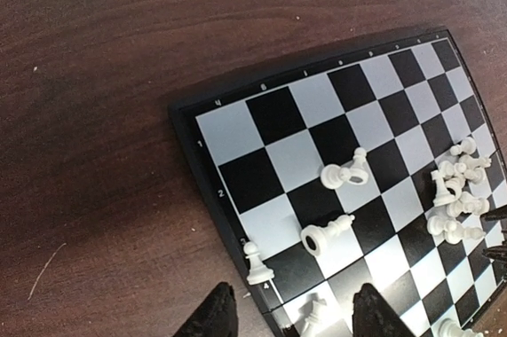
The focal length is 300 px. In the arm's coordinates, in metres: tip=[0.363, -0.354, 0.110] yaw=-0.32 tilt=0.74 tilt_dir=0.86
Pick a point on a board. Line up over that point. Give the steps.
Board: at (259, 138)
Where the gripper would land: (253, 265)
Gap right in the picture ≈ 0.003 m
Gap up in the picture ≈ 0.076 m
Picture right, in the arm's axes = (cos(yaw), sin(yaw)) = (cos(-0.32), sin(-0.32)) = (0.949, -0.315)
Picture up, in the arm's axes = (-sin(yaw), cos(yaw)) = (0.315, 0.949)
Move = gap right * picture right + gap up * picture up = 0.003 * (0.949, -0.315) + 0.076 * (0.315, 0.949) = (0.027, 0.071) m
Target = tip + move = (0.363, -0.354) + (0.027, 0.071) = (0.390, -0.283) m
Length of the move = sqrt(0.027^2 + 0.071^2) = 0.076 m
Lined up before moving (within 0.02 m)? 0.076 >= 0.02, so no
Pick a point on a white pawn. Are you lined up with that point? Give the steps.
White pawn: at (259, 274)
Where the gripper would land: (253, 265)
Gap right in the picture ≈ 0.003 m
Gap up in the picture ≈ -0.004 m
Picture right, in the arm's axes = (cos(yaw), sin(yaw)) = (cos(-0.32), sin(-0.32)) = (0.949, -0.315)
Picture up, in the arm's axes = (-sin(yaw), cos(yaw)) = (0.315, 0.949)
Move = gap right * picture right + gap up * picture up = 0.003 * (0.949, -0.315) + (-0.004) * (0.315, 0.949) = (0.002, -0.005) m
Target = tip + move = (0.363, -0.354) + (0.002, -0.005) = (0.365, -0.359) m
Length of the move = sqrt(0.002^2 + (-0.005)^2) = 0.005 m
Lined up (within 0.02 m)? 0.005 < 0.02, so yes
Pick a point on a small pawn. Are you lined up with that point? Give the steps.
Small pawn: at (466, 147)
Where the gripper would land: (253, 265)
Gap right in the picture ≈ 0.182 m
Gap up in the picture ≈ 0.083 m
Picture right, in the arm's axes = (cos(yaw), sin(yaw)) = (cos(-0.32), sin(-0.32)) = (0.949, -0.315)
Picture up, in the arm's axes = (-sin(yaw), cos(yaw)) = (0.315, 0.949)
Move = gap right * picture right + gap up * picture up = 0.182 * (0.949, -0.315) + 0.083 * (0.315, 0.949) = (0.199, 0.021) m
Target = tip + move = (0.363, -0.354) + (0.199, 0.021) = (0.562, -0.333) m
Length of the move = sqrt(0.199^2 + 0.021^2) = 0.200 m
Lined up (within 0.02 m)? 0.200 >= 0.02, so no
